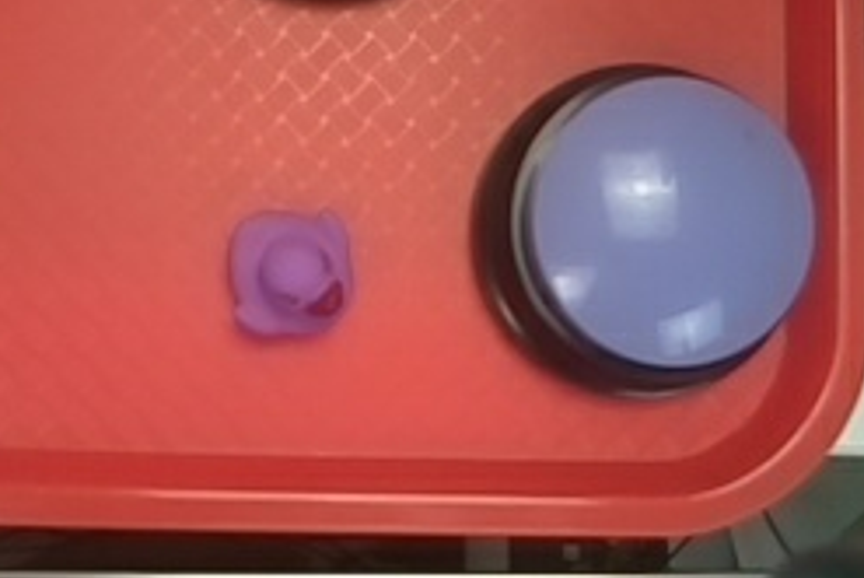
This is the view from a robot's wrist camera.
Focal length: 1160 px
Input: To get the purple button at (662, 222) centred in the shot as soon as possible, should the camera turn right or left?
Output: Right.
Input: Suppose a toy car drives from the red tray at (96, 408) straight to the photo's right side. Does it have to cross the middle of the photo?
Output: Yes.
